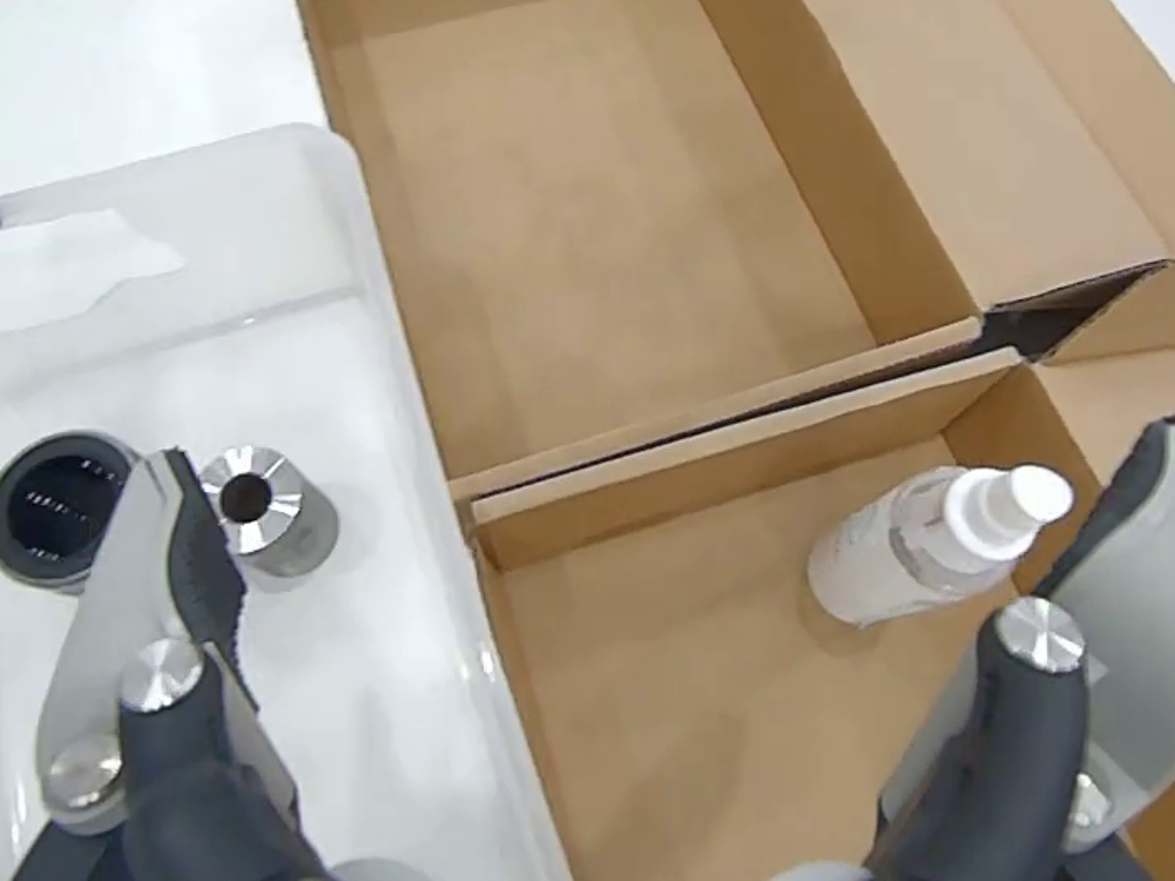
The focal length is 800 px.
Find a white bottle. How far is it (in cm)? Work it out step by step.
Position in the image: (939, 539)
Endpoints: (919, 476), (962, 598)
Span in the image = √((962 − 919)² + (598 − 476)²) = 129 px
True span ≈ 3.8 cm
Distance = focal length × true span ÷ span in the image = 800 × 3.8 ÷ 129 = 23.6 cm
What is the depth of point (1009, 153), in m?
0.373
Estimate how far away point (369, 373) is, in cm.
34.6
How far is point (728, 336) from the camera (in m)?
0.361
